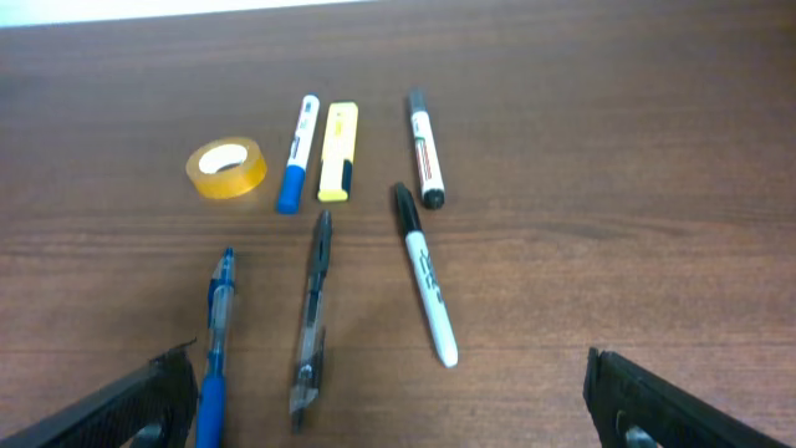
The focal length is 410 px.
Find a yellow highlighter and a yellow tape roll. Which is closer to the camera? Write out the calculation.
Yellow highlighter: at (343, 111), depth ≈ 35.1 cm
Yellow tape roll: at (222, 182), depth ≈ 30.3 cm
Comparison: 30.3 < 35.1
Closer to the camera: yellow tape roll
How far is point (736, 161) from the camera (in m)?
0.30
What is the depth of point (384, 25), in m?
0.49
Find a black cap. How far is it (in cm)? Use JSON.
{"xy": [404, 203], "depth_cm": 28.3}
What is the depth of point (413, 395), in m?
0.21
